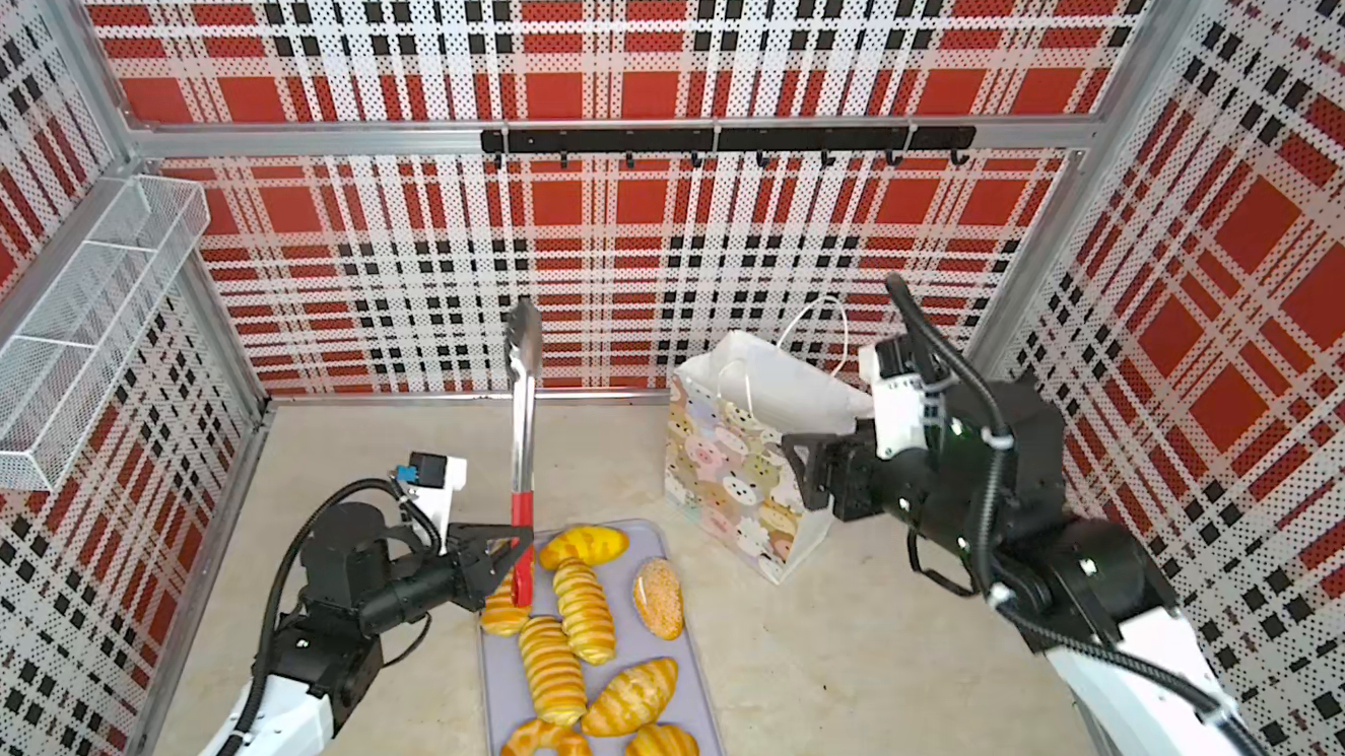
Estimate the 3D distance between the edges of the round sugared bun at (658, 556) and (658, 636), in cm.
10.3
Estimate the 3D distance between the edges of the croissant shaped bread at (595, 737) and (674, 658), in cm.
13.2
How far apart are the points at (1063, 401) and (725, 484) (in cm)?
49.7
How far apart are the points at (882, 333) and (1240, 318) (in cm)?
48.4
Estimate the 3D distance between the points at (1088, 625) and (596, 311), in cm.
85.6
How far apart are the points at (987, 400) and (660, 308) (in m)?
0.76
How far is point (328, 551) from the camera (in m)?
0.58
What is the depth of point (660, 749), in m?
0.82
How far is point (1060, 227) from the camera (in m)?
0.98
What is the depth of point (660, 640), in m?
0.94
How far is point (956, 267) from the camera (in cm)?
108.9
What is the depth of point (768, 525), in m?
0.94
